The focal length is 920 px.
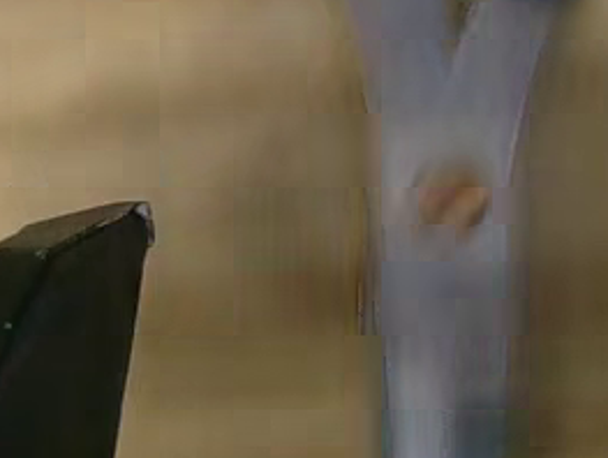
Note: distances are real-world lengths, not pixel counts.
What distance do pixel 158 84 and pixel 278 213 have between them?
0.88 inches

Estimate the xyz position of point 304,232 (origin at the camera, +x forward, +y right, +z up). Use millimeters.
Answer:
(116, 0, 0)

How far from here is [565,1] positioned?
4.45 inches

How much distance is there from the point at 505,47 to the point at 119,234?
0.052 m

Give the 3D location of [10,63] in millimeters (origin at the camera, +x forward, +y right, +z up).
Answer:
(117, -37, 21)

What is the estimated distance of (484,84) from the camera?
111mm

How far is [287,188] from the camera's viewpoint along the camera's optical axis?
11.6cm

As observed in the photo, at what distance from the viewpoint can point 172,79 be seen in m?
0.116

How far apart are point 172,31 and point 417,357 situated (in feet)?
0.168

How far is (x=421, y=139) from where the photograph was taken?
11.2 centimetres

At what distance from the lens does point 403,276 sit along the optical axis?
4.51 inches

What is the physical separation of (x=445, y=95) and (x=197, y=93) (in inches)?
1.22

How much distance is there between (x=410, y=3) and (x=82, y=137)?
0.146 ft

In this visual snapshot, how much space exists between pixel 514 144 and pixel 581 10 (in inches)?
0.79

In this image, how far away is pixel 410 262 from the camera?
0.374ft

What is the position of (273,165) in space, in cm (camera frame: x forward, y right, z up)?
(11.6, -0.4, 0.8)

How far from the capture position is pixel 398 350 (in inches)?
4.57

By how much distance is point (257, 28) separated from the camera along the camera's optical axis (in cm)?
11.5
